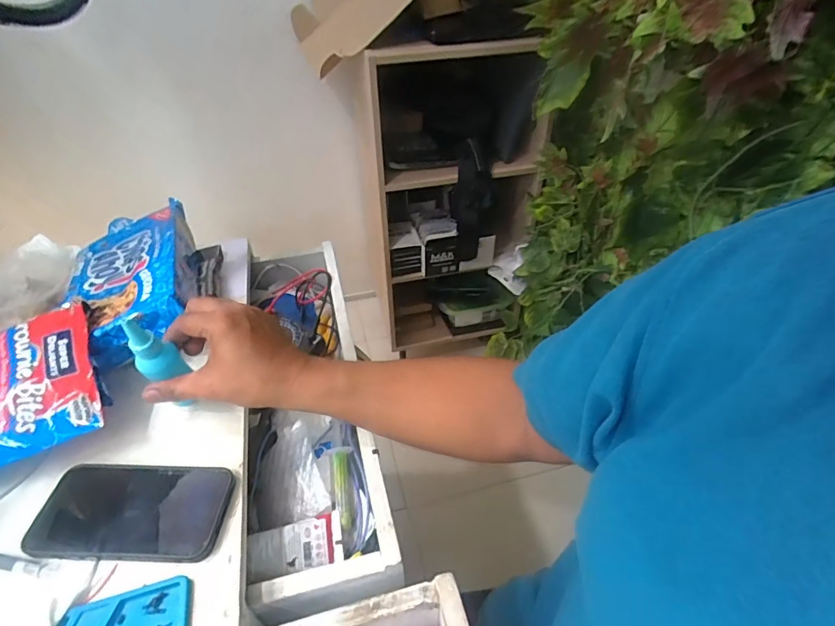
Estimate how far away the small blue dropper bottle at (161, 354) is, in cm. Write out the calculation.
Opposite edges: (131, 319), (171, 379)
True size ≈ 6.6 cm
Size in the image = sqrt((171 - 131)^2 + (379 - 319)^2) = 72 px
Focal length ≈ 450 px
Depth = focal length * true size / size in the image = 450 * 6.6 / 72 = 41.2 cm
